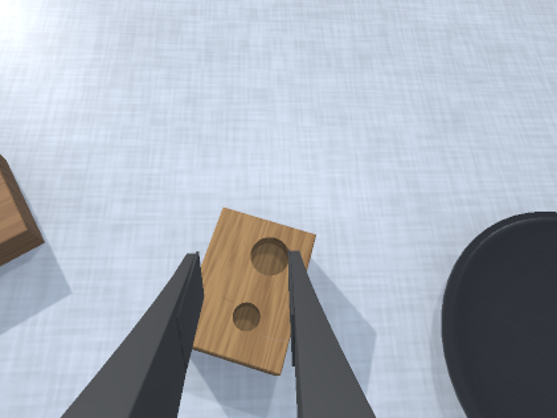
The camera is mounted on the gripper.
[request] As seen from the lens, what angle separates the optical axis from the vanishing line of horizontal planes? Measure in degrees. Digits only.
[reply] 68
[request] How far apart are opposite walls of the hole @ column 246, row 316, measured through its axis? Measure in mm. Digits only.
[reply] 12
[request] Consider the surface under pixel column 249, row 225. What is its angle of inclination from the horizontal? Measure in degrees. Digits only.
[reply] 0
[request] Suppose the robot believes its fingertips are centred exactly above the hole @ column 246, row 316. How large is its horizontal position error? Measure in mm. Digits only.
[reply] 2
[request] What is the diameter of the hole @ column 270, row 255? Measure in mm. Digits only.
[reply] 18
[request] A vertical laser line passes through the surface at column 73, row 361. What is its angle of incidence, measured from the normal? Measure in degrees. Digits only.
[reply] 0
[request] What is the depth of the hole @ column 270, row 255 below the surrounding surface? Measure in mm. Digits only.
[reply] 10
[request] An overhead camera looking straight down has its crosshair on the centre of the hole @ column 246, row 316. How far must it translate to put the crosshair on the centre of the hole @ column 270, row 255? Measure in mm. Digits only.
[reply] 28
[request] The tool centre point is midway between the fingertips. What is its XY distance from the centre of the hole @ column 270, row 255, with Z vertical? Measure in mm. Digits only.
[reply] 27
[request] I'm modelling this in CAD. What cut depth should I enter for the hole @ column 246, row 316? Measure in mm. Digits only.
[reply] 10
